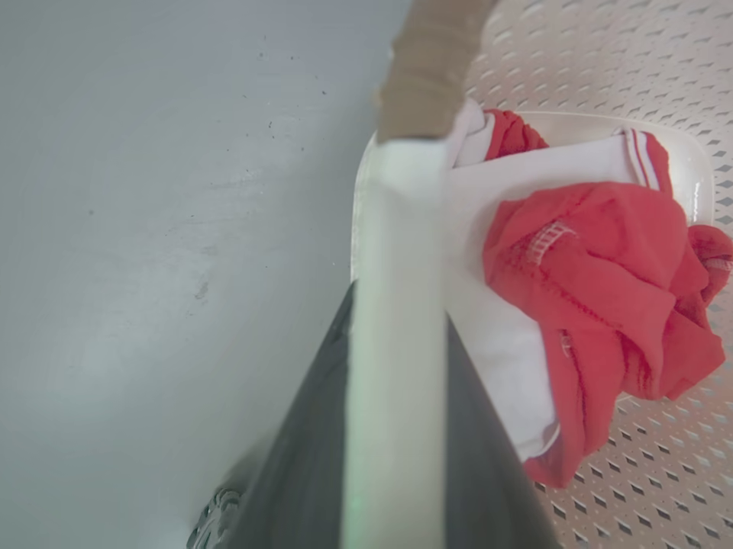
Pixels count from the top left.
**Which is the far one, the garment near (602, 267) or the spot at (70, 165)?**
The spot at (70, 165) is the more distant one.

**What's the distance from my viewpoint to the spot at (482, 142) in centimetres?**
The camera is 17.5 centimeters from the spot at (482, 142).

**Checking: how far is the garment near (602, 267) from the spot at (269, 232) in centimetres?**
I get 29.0 centimeters.

